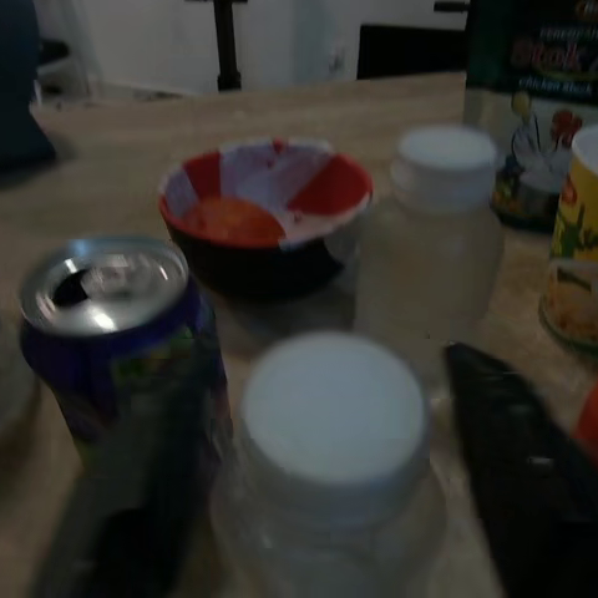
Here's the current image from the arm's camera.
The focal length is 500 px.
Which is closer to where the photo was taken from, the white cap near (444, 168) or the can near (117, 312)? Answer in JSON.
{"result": "can"}
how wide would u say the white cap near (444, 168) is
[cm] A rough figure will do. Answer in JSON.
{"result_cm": 4}
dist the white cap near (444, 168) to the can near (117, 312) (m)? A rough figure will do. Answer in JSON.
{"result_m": 0.12}
